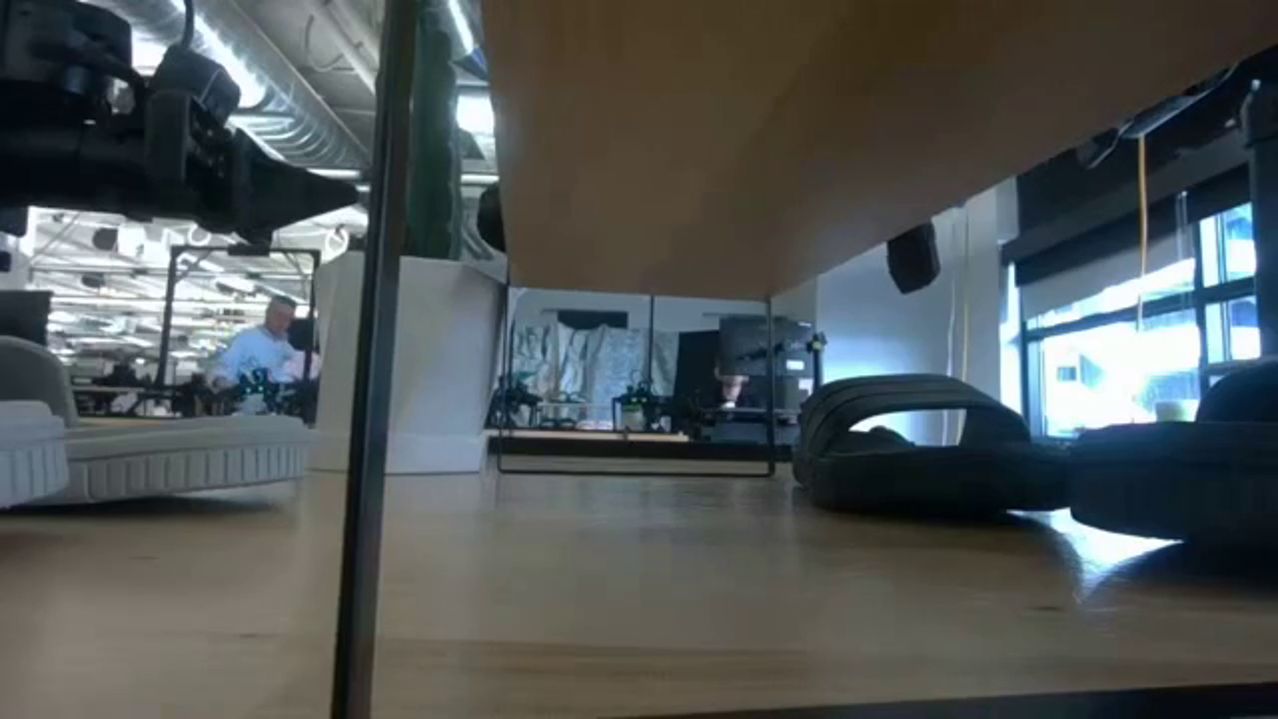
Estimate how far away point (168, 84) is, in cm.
36.4
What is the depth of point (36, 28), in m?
0.41
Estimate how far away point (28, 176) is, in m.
0.40
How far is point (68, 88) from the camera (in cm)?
41.3
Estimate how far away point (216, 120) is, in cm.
46.3
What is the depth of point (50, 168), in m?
0.40
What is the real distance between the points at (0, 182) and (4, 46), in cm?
8.7
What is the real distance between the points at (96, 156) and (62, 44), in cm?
7.6
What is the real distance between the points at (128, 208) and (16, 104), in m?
0.09
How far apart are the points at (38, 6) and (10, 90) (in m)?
0.06
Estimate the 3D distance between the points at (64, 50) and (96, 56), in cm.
1.7
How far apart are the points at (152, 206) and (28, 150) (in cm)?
6.7
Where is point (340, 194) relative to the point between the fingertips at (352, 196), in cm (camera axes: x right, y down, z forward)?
-0.5, 0.1, -0.8
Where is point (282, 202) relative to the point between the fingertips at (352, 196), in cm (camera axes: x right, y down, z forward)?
-3.6, 1.1, -2.7
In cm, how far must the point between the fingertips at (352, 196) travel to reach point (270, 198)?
5.3
